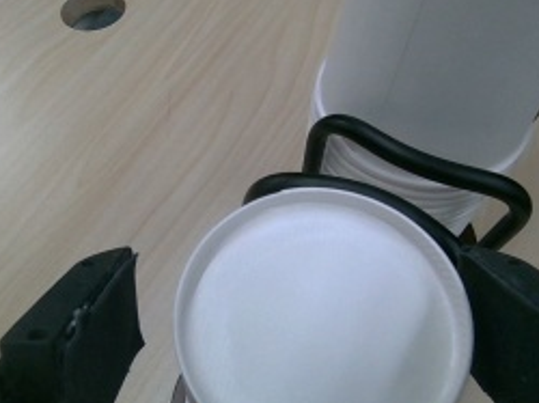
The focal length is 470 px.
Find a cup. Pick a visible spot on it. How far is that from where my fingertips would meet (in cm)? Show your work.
Where the fingertips would meet: at (290, 277), depth ≈ 11.4 cm
Cup: at (324, 317), depth ≈ 8.6 cm
Forward = object depth - fingertip depth = 8.6 - 11.4 = -2.8 cm
Right of the fingertips ≈ 0.4 cm
Down from the fingertips ≈ 0.6 cm
Distance = sqrt(forward^2 + right^2 + down^2) = sqrt((-2.8)^2 + 0.4^2 + 0.6^2) = 2.9 cm
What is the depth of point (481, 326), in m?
0.085
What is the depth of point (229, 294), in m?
0.090
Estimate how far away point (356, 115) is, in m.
0.142
